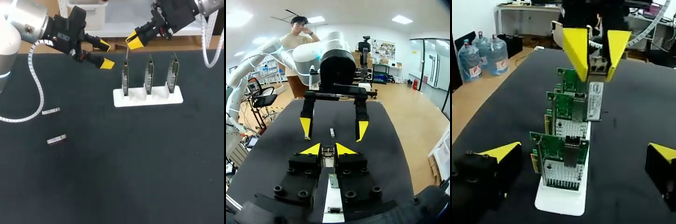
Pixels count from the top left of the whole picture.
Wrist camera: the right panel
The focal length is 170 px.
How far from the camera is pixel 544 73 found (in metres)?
0.580

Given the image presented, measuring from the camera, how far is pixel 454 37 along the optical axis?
171.9 centimetres

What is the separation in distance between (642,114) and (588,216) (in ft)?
1.002

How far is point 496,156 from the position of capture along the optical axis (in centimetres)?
8.7

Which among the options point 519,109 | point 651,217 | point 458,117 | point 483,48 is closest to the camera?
point 651,217

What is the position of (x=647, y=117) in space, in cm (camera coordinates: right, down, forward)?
(22.2, 2.1, 42.1)

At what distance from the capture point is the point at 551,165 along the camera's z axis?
209mm

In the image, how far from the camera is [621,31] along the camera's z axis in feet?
0.419

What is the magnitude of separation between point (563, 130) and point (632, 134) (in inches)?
7.57

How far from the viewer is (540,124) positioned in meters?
0.399

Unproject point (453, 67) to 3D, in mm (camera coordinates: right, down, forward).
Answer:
(-1232, -424, 1553)

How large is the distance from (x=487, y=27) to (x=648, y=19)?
8.108 feet

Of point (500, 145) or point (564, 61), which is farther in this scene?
point (564, 61)

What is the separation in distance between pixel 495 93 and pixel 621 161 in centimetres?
38.2

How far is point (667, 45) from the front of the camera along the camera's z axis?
2.281 m

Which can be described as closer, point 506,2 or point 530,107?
point 530,107

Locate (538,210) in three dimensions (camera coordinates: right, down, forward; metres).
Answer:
(-0.045, 0.164, 0.249)

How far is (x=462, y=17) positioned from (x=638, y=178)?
2.422 metres

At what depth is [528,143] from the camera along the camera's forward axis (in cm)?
35.6

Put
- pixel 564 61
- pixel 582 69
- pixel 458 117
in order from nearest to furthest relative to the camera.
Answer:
pixel 582 69 → pixel 564 61 → pixel 458 117

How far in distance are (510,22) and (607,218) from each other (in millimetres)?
3253

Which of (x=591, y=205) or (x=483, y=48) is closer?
(x=591, y=205)

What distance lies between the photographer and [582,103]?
0.233 meters
